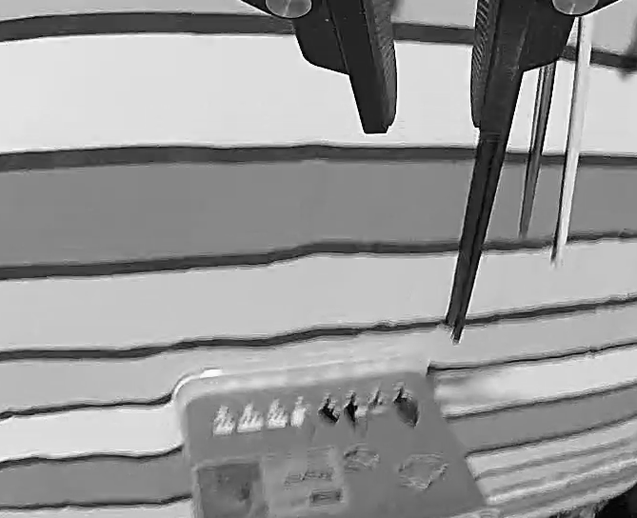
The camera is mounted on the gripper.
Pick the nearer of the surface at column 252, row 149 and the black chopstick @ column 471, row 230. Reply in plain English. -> The surface at column 252, row 149, by the look of it.
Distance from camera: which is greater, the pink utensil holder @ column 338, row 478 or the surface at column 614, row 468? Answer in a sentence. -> The surface at column 614, row 468 is further.
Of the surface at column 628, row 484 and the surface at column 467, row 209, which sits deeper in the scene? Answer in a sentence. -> The surface at column 628, row 484 is further away.
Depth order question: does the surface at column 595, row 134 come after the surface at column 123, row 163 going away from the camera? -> yes
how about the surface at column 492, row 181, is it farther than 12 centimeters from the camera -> yes
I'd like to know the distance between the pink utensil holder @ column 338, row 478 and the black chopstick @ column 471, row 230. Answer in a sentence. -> My estimate is 13.4 centimeters.
